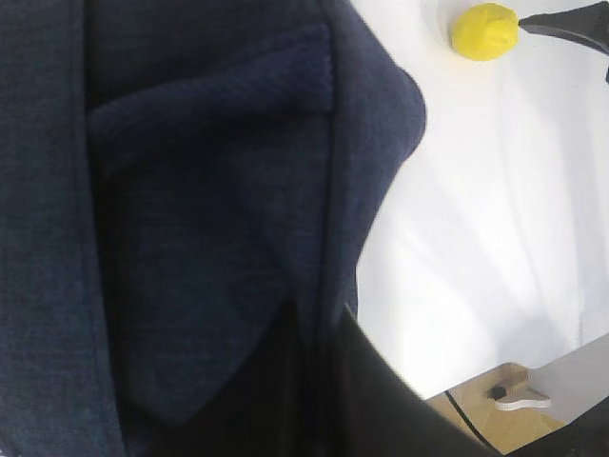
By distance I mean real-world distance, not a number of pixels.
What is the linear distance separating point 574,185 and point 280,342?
0.557 metres

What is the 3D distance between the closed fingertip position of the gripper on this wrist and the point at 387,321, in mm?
310

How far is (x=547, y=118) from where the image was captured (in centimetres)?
51.4

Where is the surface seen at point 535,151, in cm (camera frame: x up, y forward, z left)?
(6.6, 50.8, -24.8)

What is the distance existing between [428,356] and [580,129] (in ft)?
1.064

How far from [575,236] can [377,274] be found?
0.296 metres

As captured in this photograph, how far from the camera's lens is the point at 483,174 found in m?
0.469

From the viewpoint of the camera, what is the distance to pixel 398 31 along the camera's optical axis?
1.326ft

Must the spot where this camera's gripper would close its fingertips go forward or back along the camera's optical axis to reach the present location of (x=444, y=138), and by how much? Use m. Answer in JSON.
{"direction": "forward", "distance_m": 0.319}

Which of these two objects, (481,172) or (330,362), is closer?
(330,362)

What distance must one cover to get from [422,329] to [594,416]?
302 millimetres

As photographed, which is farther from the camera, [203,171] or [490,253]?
[490,253]

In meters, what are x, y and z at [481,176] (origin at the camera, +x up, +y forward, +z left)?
(0.036, 0.468, -0.177)

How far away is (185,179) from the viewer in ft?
0.408

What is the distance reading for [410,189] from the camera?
421 mm

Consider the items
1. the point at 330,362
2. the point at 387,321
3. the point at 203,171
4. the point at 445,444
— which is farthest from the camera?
the point at 387,321

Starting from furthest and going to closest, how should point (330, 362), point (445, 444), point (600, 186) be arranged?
1. point (600, 186)
2. point (330, 362)
3. point (445, 444)

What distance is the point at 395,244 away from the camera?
0.415m

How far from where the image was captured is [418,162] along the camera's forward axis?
42.4 centimetres

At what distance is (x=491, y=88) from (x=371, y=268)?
0.734 feet

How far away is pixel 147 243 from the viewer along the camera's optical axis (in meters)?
0.124

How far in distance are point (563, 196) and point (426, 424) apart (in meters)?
0.548

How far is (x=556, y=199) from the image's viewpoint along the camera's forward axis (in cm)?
53.1

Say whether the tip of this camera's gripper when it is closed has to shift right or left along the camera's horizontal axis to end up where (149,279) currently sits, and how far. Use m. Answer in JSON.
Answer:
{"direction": "left", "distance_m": 0.043}

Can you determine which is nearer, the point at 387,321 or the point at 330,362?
the point at 330,362

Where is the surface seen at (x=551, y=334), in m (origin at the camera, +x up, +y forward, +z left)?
(-0.140, 0.543, -0.283)

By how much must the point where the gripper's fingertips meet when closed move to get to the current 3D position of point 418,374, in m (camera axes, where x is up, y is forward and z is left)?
(-0.119, 0.317, -0.103)
